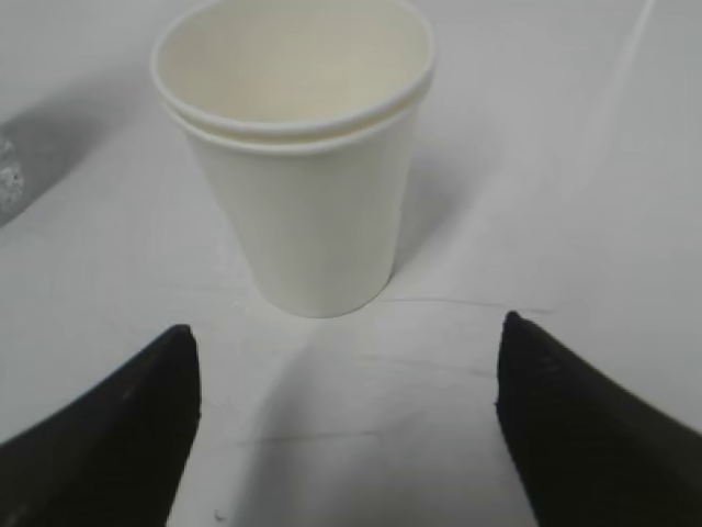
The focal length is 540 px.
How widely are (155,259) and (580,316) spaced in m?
0.161

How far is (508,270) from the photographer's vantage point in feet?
0.666

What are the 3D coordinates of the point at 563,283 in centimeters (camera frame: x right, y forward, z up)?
(7.7, 19.8, -1.5)

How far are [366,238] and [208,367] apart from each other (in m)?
0.071

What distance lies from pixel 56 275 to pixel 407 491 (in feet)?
0.509

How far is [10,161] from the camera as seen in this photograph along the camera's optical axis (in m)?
0.233

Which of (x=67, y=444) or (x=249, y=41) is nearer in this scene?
(x=67, y=444)

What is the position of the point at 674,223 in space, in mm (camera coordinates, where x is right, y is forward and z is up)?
(127, 214, 8)

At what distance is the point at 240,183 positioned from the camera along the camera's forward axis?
138 millimetres

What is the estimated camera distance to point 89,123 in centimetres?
27.7

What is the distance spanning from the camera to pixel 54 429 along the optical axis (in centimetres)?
7.5

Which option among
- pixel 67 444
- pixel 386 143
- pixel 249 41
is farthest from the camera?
pixel 249 41

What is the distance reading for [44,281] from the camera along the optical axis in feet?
0.689

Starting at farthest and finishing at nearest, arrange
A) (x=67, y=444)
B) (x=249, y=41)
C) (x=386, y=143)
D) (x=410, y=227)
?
(x=410, y=227)
(x=249, y=41)
(x=386, y=143)
(x=67, y=444)

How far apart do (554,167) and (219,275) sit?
15.1 centimetres

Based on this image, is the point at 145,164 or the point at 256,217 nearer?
the point at 256,217

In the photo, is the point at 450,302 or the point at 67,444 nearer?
the point at 67,444

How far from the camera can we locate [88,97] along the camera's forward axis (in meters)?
0.293

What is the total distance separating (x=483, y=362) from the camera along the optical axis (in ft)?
0.584

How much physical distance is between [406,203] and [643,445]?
0.164m

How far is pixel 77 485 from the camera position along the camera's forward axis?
0.067 meters

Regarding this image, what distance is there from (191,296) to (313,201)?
86mm

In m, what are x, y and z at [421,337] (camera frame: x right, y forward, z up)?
(0.024, 0.186, -0.032)
